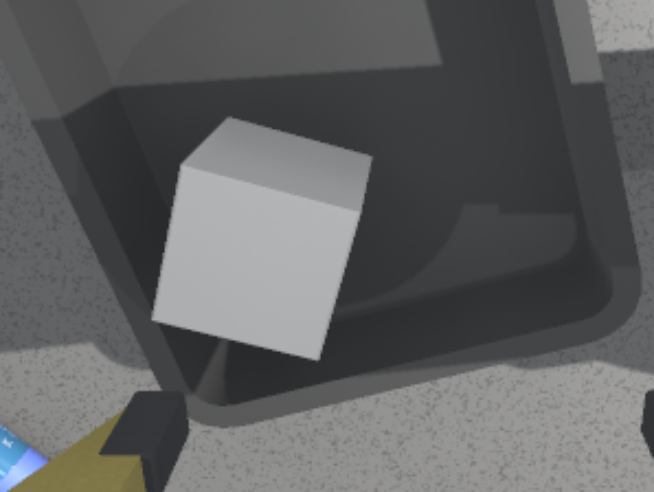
Which of these two is further from the camera: the tray seen at (330,29), the spot at (44,394)? the spot at (44,394)
is the block seen at (260,238) further away than 23 centimeters from cam
Answer yes or no. no
how far between the block seen at (260,238) and the tray seen at (330,29) 5.6 centimeters
Measure how far the spot at (611,466) and the spot at (44,394) are from each other. 17.7 centimeters
Tell me which of the spot at (611,466) and the spot at (286,189) is more distant from the lens. the spot at (611,466)
What's the depth of the spot at (530,253) in this frame? 18.8 centimeters
Can you tell if the spot at (128,49) is closer to the camera than the spot at (253,222)? Answer yes or no. no
